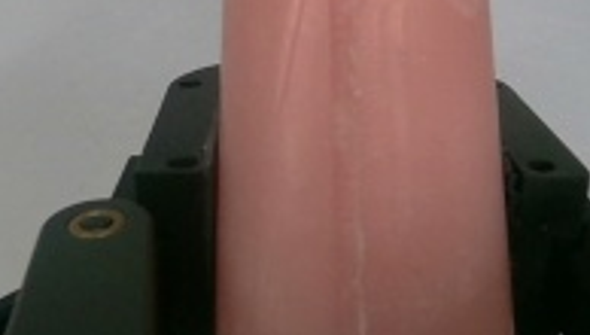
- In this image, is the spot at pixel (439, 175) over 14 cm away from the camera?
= no
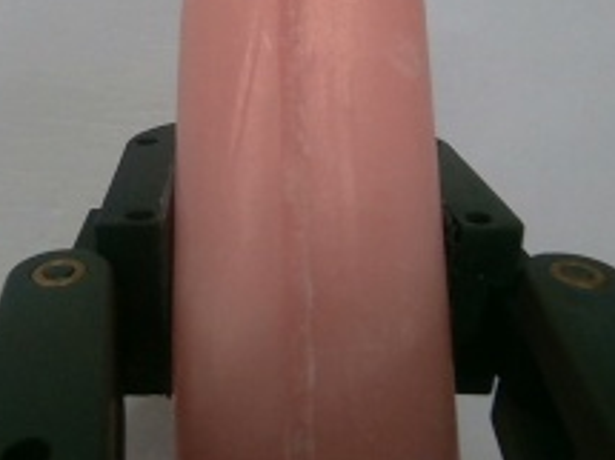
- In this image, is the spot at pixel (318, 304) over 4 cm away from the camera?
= yes
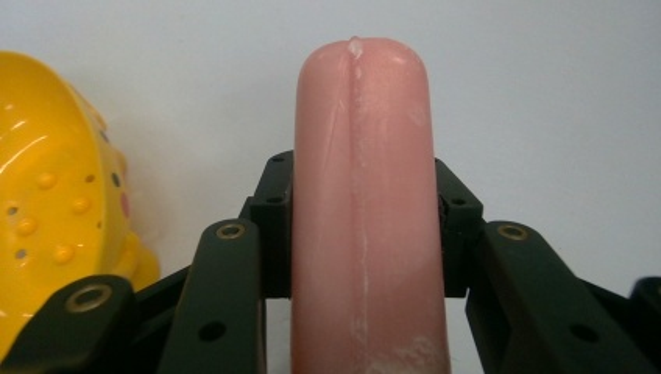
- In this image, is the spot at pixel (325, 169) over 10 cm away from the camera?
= no
